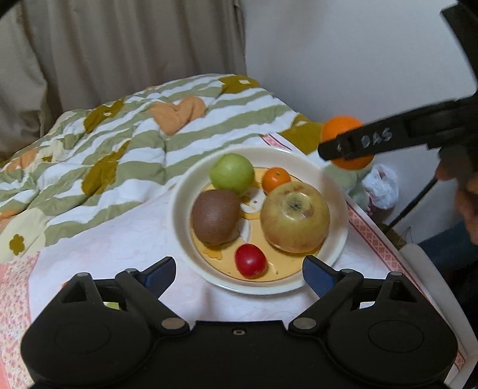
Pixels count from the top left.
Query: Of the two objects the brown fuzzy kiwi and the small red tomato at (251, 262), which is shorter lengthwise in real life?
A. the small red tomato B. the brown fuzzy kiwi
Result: A
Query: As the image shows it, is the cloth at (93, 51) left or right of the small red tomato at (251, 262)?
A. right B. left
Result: B
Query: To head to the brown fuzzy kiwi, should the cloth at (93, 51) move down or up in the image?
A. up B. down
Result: B
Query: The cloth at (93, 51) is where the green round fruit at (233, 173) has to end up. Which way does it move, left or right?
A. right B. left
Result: B
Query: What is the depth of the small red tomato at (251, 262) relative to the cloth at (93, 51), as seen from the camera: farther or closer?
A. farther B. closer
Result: B
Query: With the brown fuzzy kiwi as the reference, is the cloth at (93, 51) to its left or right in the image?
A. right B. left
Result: B
